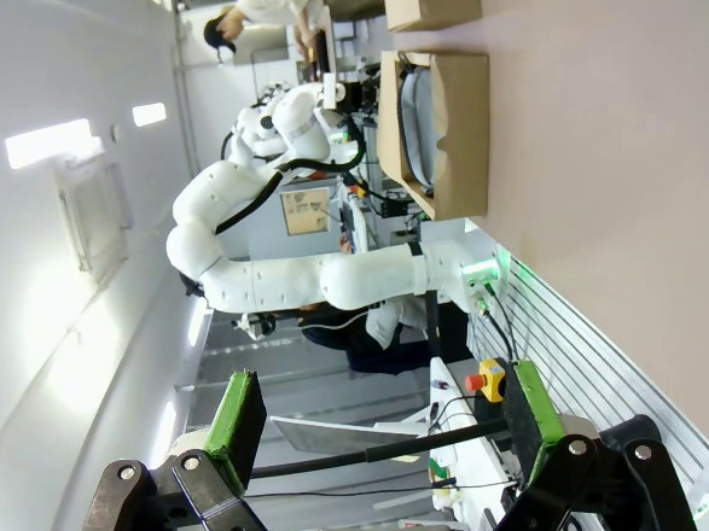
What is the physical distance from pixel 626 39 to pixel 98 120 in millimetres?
3513

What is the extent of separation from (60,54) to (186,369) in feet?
10.231

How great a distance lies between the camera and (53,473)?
5.938ft

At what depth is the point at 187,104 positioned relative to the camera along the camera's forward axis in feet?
16.809

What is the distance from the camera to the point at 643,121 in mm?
293

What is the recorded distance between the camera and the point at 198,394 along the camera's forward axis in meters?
3.922

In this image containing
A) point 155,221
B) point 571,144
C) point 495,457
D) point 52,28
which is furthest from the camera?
point 155,221

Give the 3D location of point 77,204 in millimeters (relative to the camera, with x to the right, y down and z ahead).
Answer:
(-1837, -404, 2517)

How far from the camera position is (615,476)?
0.084 m

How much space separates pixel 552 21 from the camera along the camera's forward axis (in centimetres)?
37.5

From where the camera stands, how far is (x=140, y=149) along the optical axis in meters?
3.715

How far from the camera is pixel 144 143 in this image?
380.0cm

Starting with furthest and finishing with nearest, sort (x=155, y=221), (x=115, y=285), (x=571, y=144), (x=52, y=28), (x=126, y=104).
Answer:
(x=155, y=221) → (x=126, y=104) → (x=115, y=285) → (x=52, y=28) → (x=571, y=144)

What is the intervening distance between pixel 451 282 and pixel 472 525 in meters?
0.639

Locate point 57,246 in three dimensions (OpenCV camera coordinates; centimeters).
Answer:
(-178.9, -11.2, 223.9)

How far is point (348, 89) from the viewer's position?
0.937m

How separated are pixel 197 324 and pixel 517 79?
15.095 feet

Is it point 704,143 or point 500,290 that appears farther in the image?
point 500,290

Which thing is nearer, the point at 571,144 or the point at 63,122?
the point at 571,144

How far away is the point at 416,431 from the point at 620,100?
0.866 m

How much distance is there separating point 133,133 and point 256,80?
209.1 cm

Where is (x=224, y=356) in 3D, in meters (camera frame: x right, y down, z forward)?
(-1.365, 0.954, 4.420)

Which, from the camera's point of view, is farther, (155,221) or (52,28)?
(155,221)
